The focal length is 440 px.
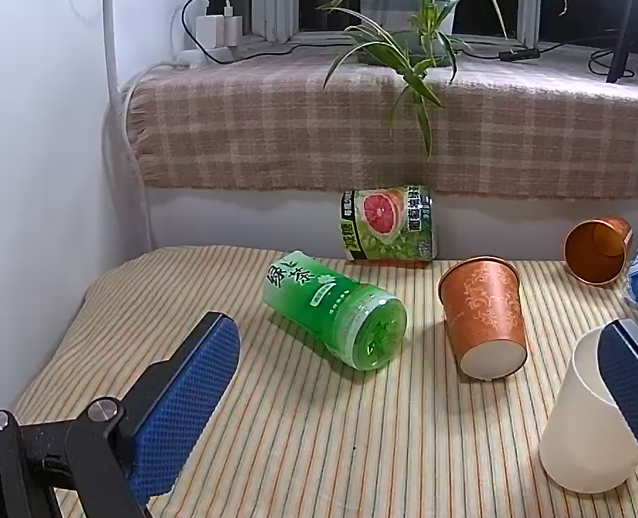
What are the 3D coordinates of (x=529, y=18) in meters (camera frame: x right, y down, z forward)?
(0.535, -0.633, 0.921)

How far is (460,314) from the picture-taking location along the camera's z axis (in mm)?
316

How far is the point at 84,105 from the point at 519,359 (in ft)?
1.69

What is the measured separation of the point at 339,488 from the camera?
25.0 cm

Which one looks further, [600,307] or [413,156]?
[413,156]

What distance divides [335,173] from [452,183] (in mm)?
131

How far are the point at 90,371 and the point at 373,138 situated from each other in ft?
1.21

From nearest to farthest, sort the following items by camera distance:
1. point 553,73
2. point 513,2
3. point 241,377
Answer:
1. point 241,377
2. point 553,73
3. point 513,2

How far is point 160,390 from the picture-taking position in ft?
0.27

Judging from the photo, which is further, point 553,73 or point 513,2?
point 513,2

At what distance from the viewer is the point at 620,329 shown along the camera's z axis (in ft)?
0.28

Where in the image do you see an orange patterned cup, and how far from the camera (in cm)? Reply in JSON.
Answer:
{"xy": [484, 315], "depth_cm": 29.9}

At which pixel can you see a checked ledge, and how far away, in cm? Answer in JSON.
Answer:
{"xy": [484, 131], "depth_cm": 42.4}

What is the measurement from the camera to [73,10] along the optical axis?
37.5cm

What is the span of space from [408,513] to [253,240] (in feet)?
1.26

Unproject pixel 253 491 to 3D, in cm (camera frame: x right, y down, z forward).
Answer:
(-4.9, 14.9, 25.0)

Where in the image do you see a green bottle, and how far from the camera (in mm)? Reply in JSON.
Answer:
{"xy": [335, 308], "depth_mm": 320}

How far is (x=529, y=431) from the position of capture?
0.867ft

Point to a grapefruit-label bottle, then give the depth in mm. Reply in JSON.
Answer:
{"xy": [389, 223], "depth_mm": 430}

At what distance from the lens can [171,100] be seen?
0.47 m

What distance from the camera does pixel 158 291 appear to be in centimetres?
44.4

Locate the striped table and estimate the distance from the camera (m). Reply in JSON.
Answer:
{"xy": [378, 471], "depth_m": 0.258}
